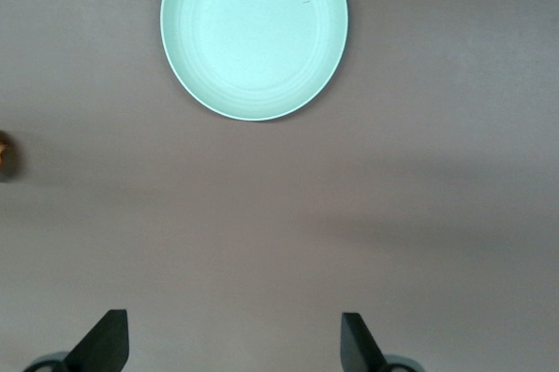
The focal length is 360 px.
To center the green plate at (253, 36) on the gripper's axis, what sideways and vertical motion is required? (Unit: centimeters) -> Right 0.3 cm, up 21.6 cm
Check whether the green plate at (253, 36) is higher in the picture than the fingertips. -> Yes
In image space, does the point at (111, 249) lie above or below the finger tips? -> Above
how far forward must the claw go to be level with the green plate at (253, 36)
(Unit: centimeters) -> About 32.1 cm
